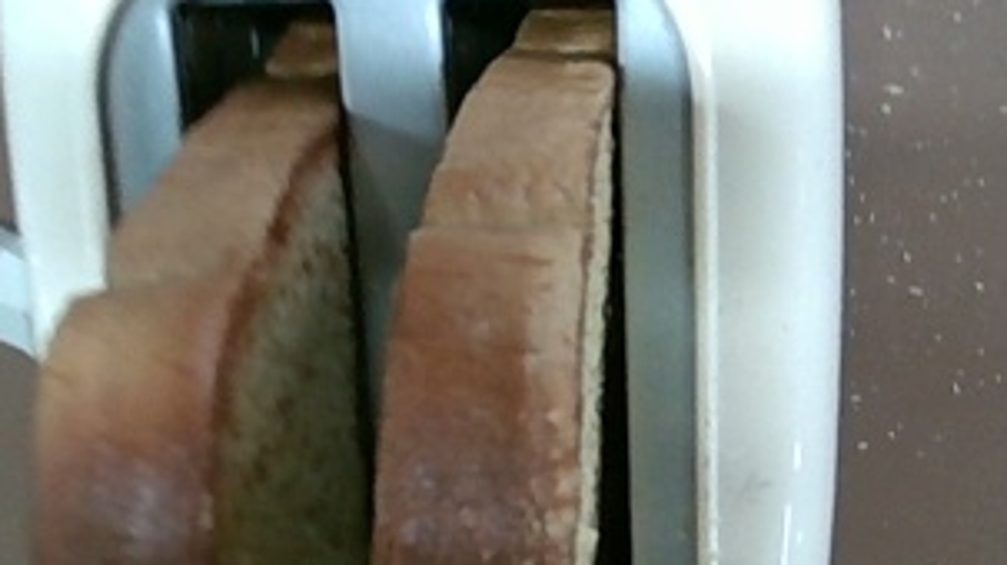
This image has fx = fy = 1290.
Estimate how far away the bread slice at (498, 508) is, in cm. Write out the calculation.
Actual size ~ 2.1 cm
Edge pixels: (377, 502), (593, 514)
Apparent size = sqrt((593 - 377)**2 + (514 - 502)**2) = 216 px
Depth = focal length * actual size / apparent size = 1290 * 2.1 / 216 = 12.5 cm
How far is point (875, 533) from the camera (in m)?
0.37
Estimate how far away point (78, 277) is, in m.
0.20
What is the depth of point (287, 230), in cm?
16.4
